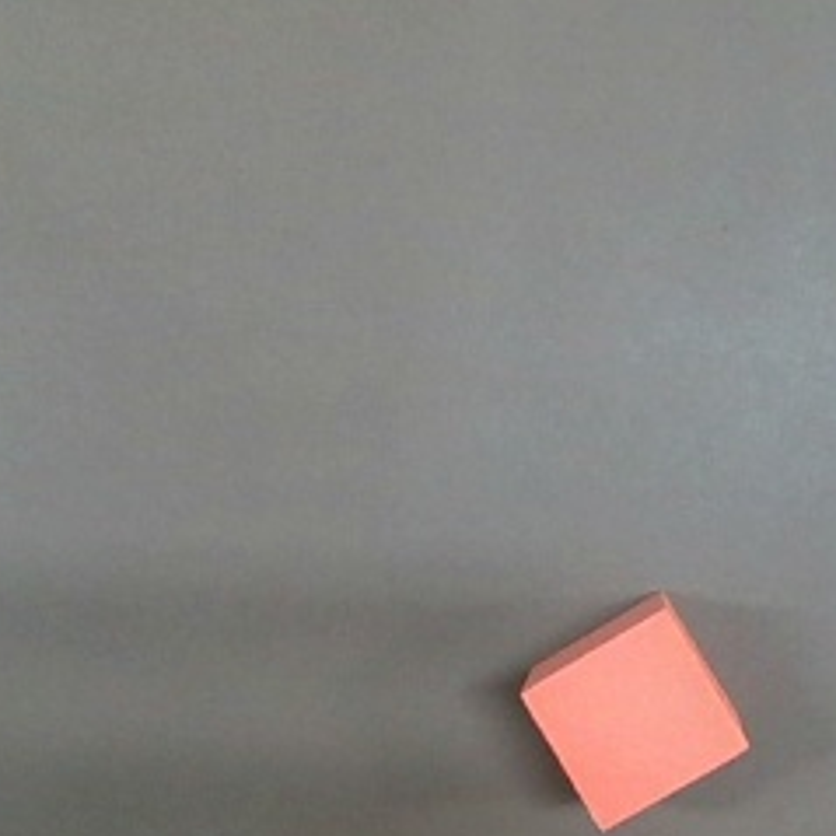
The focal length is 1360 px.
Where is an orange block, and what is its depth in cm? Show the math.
Position in the image: (634, 715)
Edge pixels: (589, 637), (679, 787)
Apparent size = √((679 - 589)² + (787 - 637)²) = 175 px
Physical size ≈ 6.3 cm
Distance = focal length · physical size / apparent size = 1360 · 6.3 / 175 = 49.0 cm
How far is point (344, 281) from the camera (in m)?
0.538
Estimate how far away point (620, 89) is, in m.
0.529
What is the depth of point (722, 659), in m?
0.543
